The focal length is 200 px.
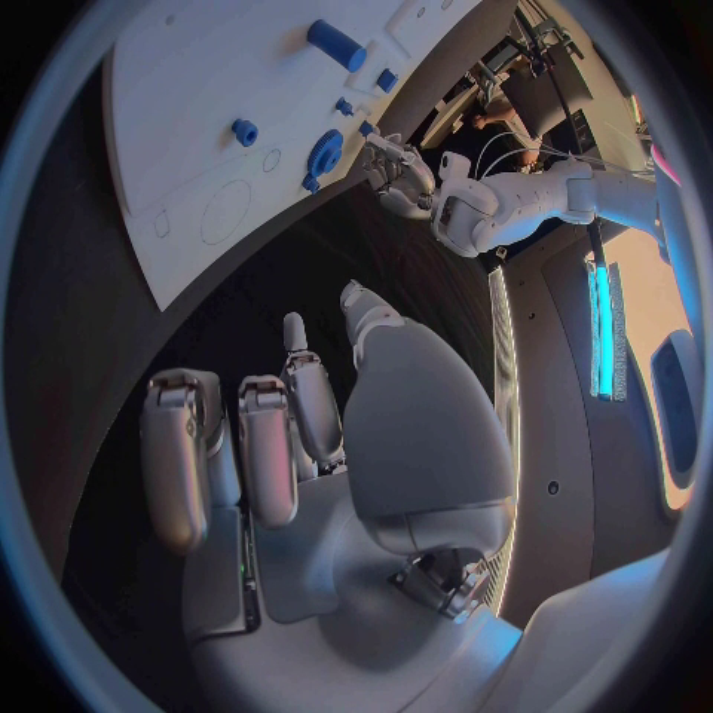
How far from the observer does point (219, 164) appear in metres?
0.104

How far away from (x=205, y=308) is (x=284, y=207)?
0.165 m

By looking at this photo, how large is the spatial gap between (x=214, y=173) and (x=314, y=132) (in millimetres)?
126

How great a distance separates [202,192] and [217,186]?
0.015 metres

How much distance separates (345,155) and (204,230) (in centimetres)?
26.6

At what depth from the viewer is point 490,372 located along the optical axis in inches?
72.00

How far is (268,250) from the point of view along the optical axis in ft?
1.068

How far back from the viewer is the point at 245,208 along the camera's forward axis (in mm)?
177

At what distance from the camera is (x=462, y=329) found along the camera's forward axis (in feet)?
4.824

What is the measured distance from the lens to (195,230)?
130 millimetres

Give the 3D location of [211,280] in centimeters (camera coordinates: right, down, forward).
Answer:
(-19.8, -8.7, 23.7)

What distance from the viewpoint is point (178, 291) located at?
6.31 inches

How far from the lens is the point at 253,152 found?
125 millimetres

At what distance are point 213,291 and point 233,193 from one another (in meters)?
0.152

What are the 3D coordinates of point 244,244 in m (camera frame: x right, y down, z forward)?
(-0.163, -0.137, 0.263)

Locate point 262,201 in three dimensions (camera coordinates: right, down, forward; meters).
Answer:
(-0.104, -0.145, 0.194)

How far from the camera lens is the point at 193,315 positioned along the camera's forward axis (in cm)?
23.1

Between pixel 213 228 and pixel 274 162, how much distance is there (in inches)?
3.19
